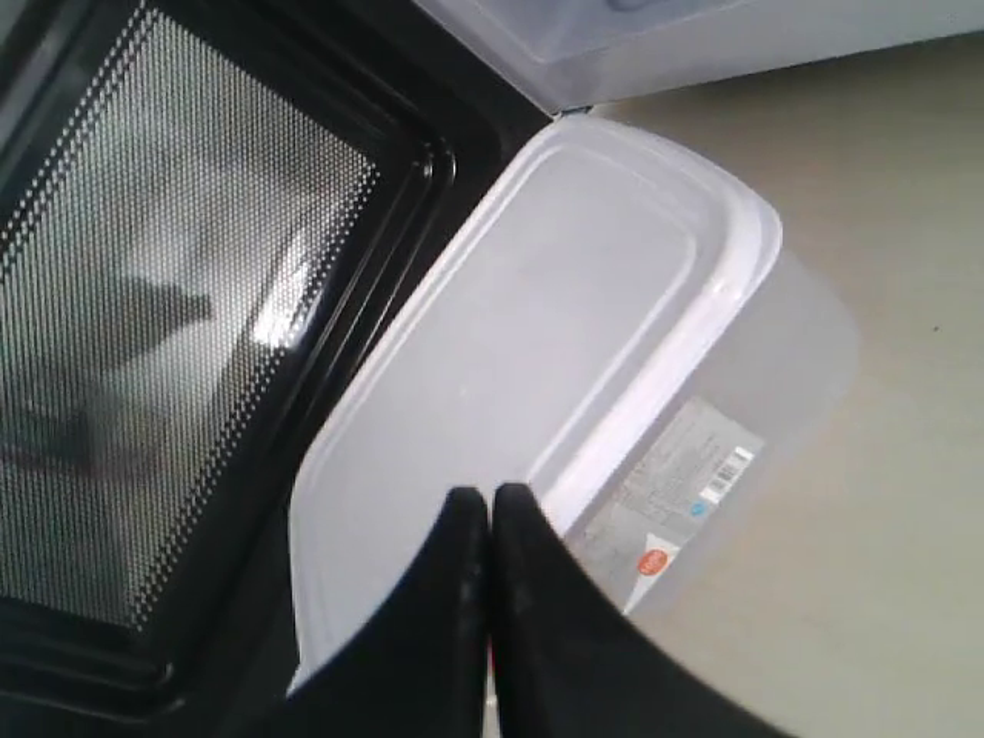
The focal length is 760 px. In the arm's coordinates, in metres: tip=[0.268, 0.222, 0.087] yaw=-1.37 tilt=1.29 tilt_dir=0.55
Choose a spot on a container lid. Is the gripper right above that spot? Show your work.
Container lid: pixel (609, 257)
Spot straight below the gripper: (824, 692)
Error right in the image: about 0.002 m
Error up in the image: about 0.104 m
Image right, in the arm's axes = (cos(yaw), sin(yaw)) = (cos(-1.37), sin(-1.37)) = (0.199, -0.980)
Image up, in the arm's axes = (-sin(yaw), cos(yaw)) = (0.980, 0.199)
Move = error right * image right + error up * image up = 0.002 * (0.199, -0.980) + 0.104 * (0.980, 0.199) = (0.102, 0.019) m
New position = tip + move = (0.268, 0.222) + (0.102, 0.019) = (0.370, 0.241) m
Length of the move = sqrt(0.102^2 + 0.019^2) = 0.104 m
Lined up (within 0.02 m)? 0.104 >= 0.02, so no
